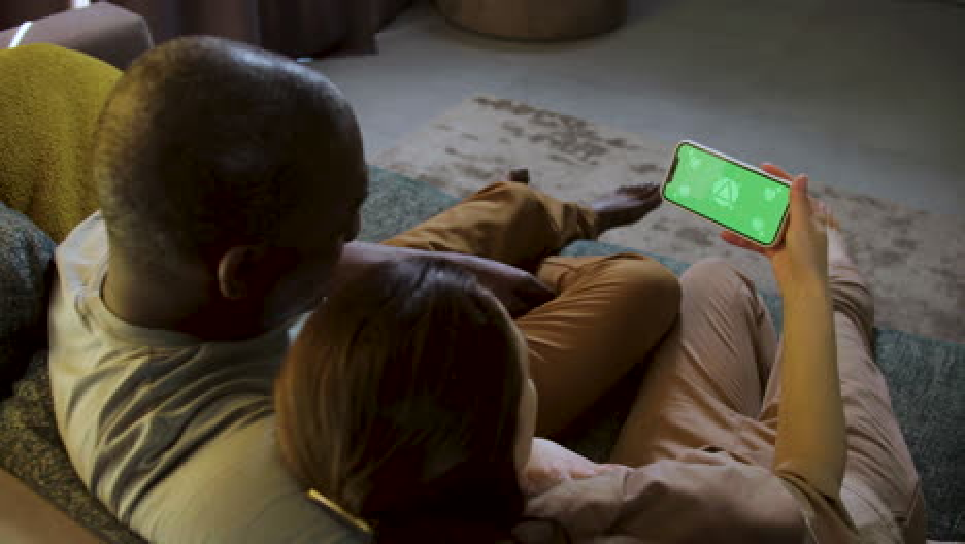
Given 200 cm, is the smartphone nearer the camera than that? (Y/N) Y.
Range to point [25, 365], in cm? 124.4 cm.
How far is the smartphone at [728, 192] away from point [153, 431], in cm? 70.1 cm.
Where along the depth axis is point [153, 431], counting from the camera, in cm? 112.5 cm.
Give me the depth of point [114, 163]. Report lengths in cm. 110.9 cm.
Point [170, 308] is how far from the camera, in cm? 114.9 cm.
what's the real distance point [170, 308] to point [25, 365]
Report lengths in cm. 18.5 cm.
